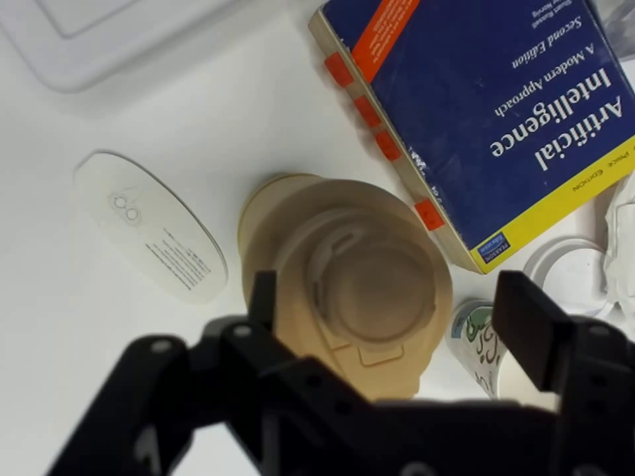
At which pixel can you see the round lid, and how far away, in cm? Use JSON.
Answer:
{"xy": [380, 291], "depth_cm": 15.9}

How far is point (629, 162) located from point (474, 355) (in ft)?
0.661

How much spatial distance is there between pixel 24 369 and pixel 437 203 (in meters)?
0.367

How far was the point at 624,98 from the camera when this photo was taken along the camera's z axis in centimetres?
39.8

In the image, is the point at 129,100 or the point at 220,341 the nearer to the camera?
the point at 220,341

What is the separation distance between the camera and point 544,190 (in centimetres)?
39.7

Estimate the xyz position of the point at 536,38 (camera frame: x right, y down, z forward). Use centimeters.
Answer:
(16.7, -15.3, 38.0)

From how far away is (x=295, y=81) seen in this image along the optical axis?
0.394 metres

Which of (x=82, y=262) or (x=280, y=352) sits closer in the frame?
(x=280, y=352)

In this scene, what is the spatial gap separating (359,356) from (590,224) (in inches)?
14.58

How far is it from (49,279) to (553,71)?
434 millimetres

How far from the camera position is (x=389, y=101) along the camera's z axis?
0.366 meters

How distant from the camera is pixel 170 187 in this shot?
39.2cm

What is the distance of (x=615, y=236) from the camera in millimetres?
435

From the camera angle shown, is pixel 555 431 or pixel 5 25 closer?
pixel 555 431

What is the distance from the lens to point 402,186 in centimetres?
42.2

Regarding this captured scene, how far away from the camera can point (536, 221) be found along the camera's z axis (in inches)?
15.72

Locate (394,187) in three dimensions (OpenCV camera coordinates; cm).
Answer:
(6.6, -4.4, 42.1)
